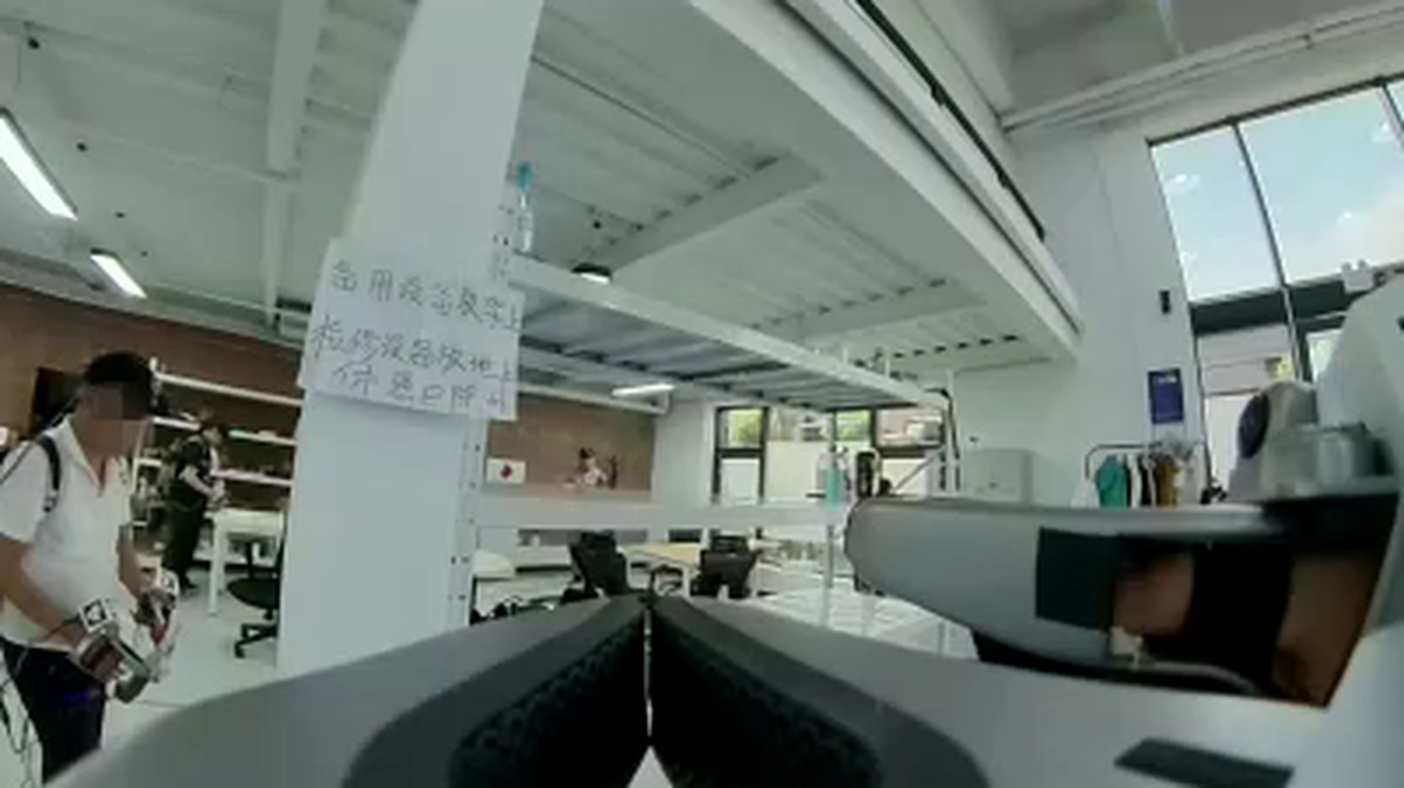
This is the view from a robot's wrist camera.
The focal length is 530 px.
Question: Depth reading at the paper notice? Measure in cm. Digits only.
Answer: 69.2

